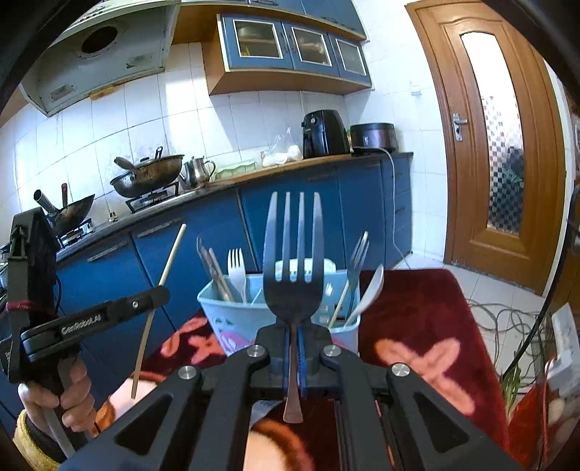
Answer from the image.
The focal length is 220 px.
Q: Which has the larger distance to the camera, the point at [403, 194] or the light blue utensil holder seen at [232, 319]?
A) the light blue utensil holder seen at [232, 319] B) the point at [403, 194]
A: B)
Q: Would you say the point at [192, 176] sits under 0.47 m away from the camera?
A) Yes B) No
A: B)
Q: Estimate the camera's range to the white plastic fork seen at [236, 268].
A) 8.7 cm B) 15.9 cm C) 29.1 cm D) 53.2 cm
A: C)
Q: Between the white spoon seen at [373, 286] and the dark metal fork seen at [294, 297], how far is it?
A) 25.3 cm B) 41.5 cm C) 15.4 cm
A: C)
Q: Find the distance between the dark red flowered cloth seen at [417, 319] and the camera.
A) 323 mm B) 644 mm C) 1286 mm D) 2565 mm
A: A)
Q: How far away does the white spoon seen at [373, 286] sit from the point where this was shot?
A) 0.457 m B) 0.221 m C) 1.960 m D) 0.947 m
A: B)
